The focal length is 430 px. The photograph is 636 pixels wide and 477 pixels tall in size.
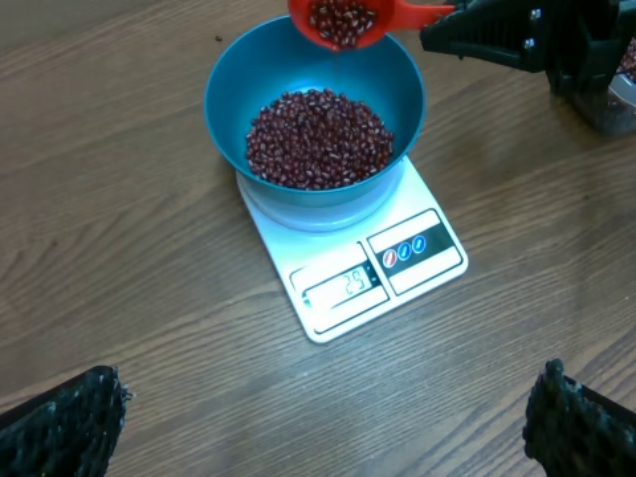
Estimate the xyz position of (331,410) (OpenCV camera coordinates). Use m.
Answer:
(0.011, 0.136, 0.339)

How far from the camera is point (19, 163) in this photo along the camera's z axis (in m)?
0.431

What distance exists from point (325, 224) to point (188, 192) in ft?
0.470

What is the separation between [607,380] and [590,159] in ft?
0.695

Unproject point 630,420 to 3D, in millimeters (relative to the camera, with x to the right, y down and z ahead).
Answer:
(51, 30, 68)

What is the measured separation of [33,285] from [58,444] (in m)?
0.367

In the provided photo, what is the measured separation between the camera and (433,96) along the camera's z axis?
44.9 cm

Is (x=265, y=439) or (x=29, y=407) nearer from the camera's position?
(x=29, y=407)

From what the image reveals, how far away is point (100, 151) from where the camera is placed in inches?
17.10

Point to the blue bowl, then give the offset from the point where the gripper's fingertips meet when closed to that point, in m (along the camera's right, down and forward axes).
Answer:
[225, 98], offset (-0.076, -0.147, 0.254)

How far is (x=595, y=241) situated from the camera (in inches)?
15.11

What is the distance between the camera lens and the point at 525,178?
1.346 ft

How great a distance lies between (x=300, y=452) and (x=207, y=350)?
0.110 metres

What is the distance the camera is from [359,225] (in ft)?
1.217

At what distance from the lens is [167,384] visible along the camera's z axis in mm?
349

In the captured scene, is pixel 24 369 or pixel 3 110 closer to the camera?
pixel 24 369

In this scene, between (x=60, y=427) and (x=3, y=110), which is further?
(x=3, y=110)

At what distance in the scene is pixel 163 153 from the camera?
432 mm
